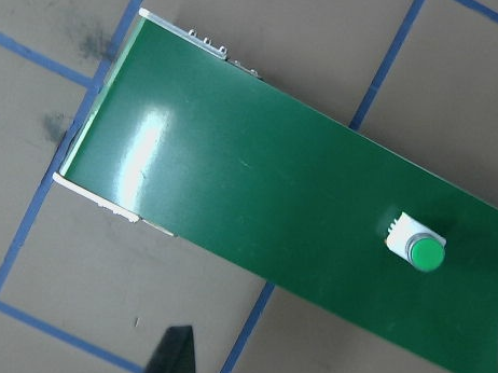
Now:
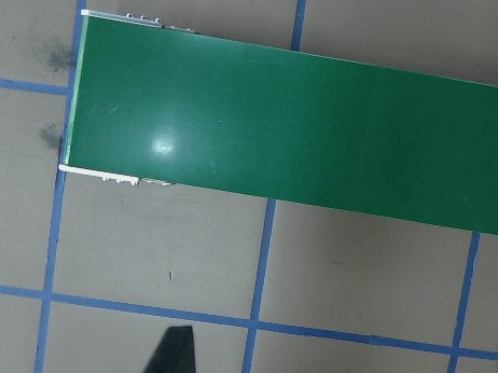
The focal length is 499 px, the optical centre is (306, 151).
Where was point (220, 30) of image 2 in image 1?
[282, 75]
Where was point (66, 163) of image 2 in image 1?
[63, 174]
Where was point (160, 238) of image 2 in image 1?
[137, 278]
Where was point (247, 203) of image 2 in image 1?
[244, 274]
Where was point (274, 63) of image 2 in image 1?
[336, 142]
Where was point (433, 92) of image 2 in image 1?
out of view
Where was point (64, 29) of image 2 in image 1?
[110, 14]
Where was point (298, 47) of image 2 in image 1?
[357, 126]
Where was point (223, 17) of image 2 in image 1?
[290, 62]
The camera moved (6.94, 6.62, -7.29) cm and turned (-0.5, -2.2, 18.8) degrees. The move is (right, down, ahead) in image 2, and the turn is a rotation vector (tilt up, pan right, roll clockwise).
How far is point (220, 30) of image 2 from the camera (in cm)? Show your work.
Same point in image 1: (282, 75)
Lens distortion: small
Corrected for the turn = (282, 75) rotated by (0.5, 2.2, -18.8) degrees = (277, 79)
Shift in x = 277 - 220 = 57 px
Pixels from centre = 277 - 306 = -29 px
Depth = (focal length * move right - pixels from centre * move ahead) / shift = (499 * 6.94 - (-29) * (-7.29)) / 57 = (3463.06 - 211.41) / 57 = 3251.65 / 57 = 57.0 cm
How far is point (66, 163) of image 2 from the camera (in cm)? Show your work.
Same point in image 1: (63, 174)
Lens distortion: small
Corrected for the turn = (63, 174) rotated by (0.5, 2.2, -18.8) degrees = (105, 242)
Shift in y = 242 - 163 = 79 px
Pixels from centre = 242 - 151 = 91 px
Depth = (focal length * move down - pixels from centre * move ahead) / shift = (499 * 6.62 - 91 * (-7.29)) / 79 = (3303.38 - (-663.39)) / 79 = 3966.77 / 79 = 50.2 cm
